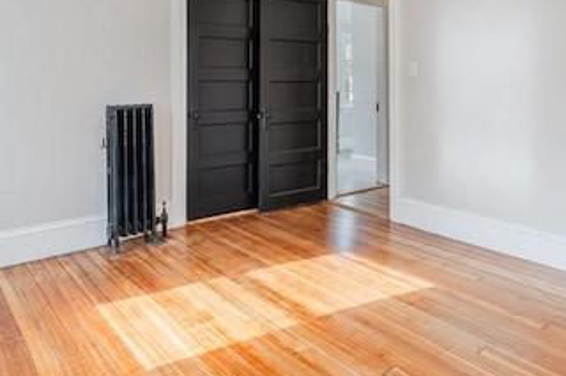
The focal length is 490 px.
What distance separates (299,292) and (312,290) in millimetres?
73

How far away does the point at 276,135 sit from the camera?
439 cm

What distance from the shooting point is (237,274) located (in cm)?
306

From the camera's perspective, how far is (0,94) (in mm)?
3059

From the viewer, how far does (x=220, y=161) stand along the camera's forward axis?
4210 mm

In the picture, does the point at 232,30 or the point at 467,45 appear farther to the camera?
the point at 232,30

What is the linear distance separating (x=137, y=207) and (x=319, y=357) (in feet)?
6.23

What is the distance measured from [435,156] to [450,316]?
1.53m

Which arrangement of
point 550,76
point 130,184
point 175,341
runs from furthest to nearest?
1. point 130,184
2. point 550,76
3. point 175,341

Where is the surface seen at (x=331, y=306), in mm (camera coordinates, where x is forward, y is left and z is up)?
(2627, -255, -589)

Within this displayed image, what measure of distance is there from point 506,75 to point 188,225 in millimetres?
2654

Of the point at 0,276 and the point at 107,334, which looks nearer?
the point at 107,334

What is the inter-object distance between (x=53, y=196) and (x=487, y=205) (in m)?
2.98

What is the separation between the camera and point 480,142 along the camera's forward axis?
3.39m

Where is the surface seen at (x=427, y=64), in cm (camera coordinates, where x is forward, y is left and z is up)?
(364, -112, 96)

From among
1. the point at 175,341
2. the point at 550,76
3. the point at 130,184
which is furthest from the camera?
the point at 130,184

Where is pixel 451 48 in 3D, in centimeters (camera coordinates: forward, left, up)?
(344, -125, 104)

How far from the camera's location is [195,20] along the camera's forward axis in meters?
3.82

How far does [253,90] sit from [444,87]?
1651mm

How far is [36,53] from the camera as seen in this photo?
10.3 ft

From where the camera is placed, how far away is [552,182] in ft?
9.99

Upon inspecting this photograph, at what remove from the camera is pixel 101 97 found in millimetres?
3470

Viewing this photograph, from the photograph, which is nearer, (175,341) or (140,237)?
(175,341)
